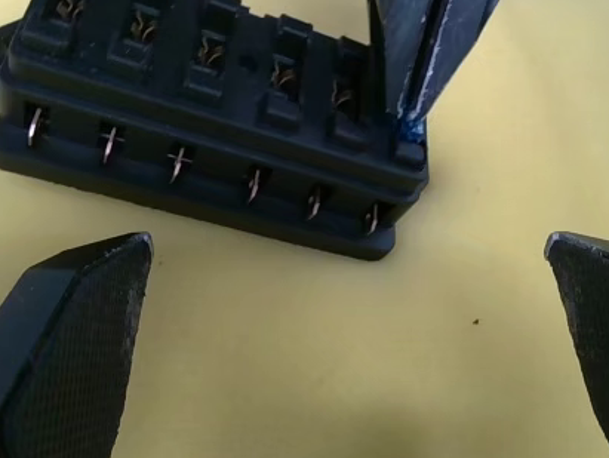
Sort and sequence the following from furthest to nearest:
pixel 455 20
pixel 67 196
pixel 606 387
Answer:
pixel 67 196
pixel 455 20
pixel 606 387

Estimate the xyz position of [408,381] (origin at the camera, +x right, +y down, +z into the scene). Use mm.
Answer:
(21, 31, 121)

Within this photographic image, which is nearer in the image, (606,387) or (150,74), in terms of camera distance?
(606,387)

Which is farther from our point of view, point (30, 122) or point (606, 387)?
point (30, 122)

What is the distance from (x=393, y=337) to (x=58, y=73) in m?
0.087

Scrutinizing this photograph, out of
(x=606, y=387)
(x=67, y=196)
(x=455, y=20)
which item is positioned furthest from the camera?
(x=67, y=196)

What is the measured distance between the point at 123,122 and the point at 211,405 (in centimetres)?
6.0

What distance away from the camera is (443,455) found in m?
0.113

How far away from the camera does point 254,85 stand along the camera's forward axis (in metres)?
0.122

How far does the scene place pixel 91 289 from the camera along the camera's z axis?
0.243 ft

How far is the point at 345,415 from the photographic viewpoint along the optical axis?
11.7cm

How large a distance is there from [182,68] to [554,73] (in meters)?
0.114

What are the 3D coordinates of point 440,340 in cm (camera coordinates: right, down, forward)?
(2.9, 2.3, 12.6)

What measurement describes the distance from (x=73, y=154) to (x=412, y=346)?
0.084 metres

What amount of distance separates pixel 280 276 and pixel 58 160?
5.5cm

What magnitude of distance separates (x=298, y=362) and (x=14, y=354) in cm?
7.0

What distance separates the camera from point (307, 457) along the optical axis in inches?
4.44

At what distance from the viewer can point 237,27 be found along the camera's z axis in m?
0.128

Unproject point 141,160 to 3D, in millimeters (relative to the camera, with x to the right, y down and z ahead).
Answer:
(-36, -15, 126)

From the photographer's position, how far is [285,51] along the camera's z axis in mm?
128

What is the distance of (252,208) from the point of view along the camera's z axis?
12.8 centimetres

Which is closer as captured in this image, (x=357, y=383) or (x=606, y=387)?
(x=606, y=387)

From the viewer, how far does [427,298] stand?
0.431 feet
